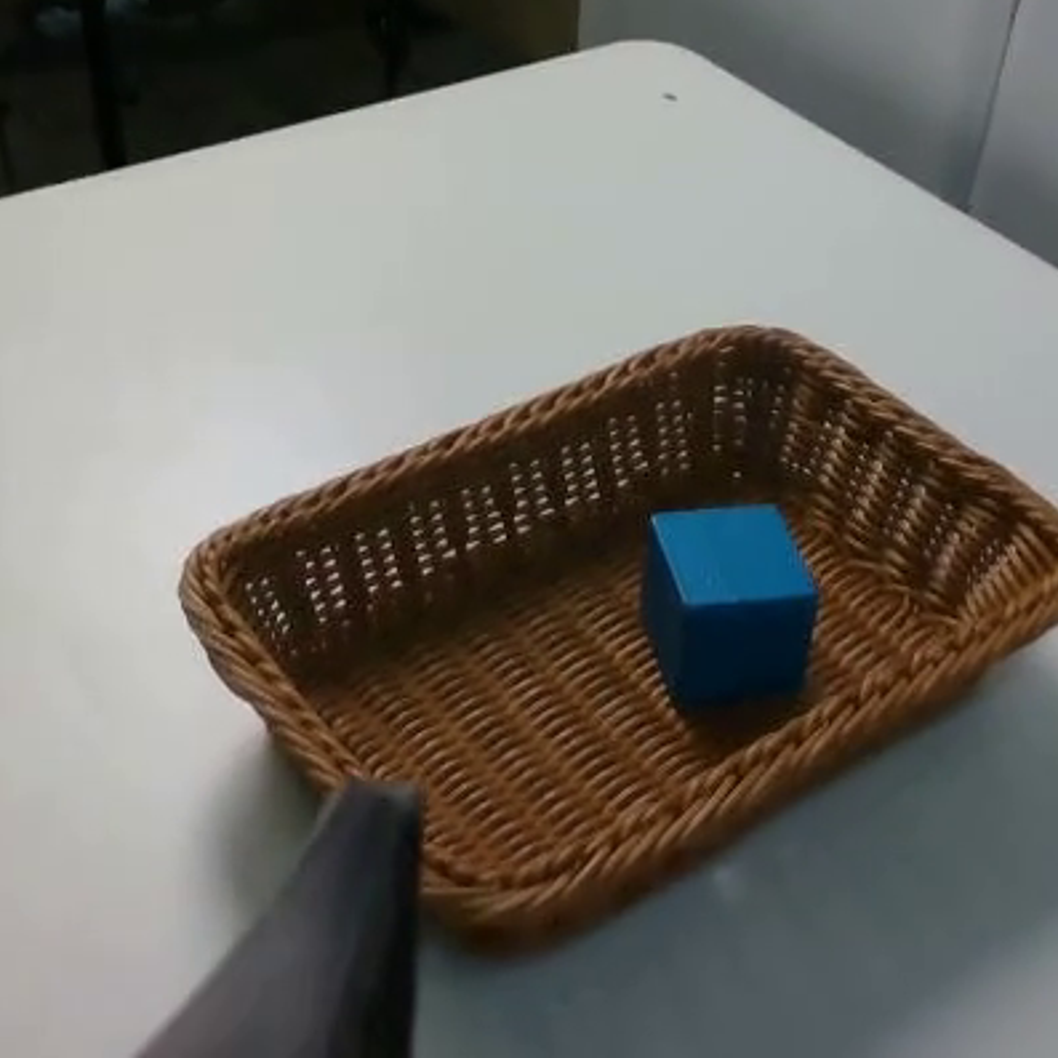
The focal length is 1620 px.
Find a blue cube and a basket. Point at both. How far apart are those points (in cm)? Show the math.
Blue cube: at (728, 584), depth ≈ 56.9 cm
Basket: at (425, 624), depth ≈ 62.5 cm
Offset in the image plane ≈ 11.0 cm
Depth offset = 62.5 − 56.9 = 5.6 cm
Total distance = √(offset in the image plane² + depth offset²) = √(11.0² + 5.6²) = 12.3 cm
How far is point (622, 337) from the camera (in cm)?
80.5
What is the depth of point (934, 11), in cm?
95.1
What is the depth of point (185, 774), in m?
0.57
